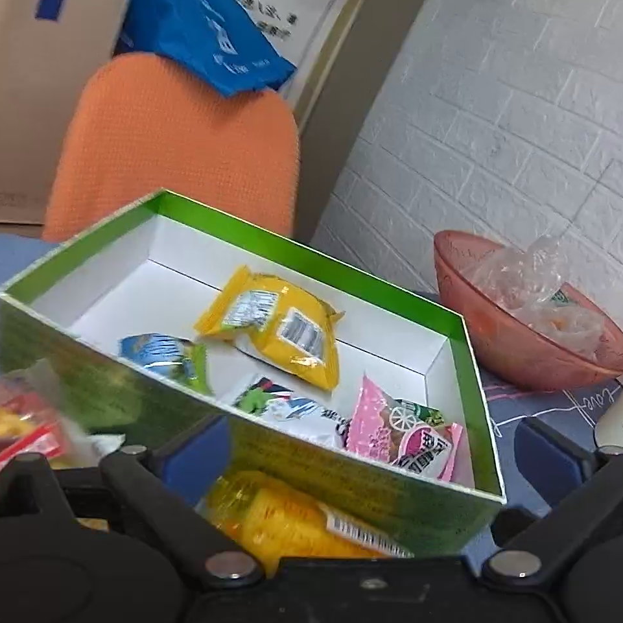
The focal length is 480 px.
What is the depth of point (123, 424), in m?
0.205
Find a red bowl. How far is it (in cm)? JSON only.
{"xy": [530, 332], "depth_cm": 38.6}
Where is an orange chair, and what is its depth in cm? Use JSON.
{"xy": [180, 144], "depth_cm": 58.0}
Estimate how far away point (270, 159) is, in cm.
66.0
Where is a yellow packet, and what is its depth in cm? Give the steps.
Position in the image: (277, 326)
Endpoints: (216, 297), (336, 349)
Span in the image = √((336 − 216)² + (349 − 297)²) = 131 px
Actual span ≈ 9.5 cm
Depth = focal length × actual span / span in the image = 480 × 9.5 / 131 = 34.8 cm
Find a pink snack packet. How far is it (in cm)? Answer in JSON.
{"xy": [400, 430], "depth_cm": 25.2}
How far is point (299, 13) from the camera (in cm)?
82.8
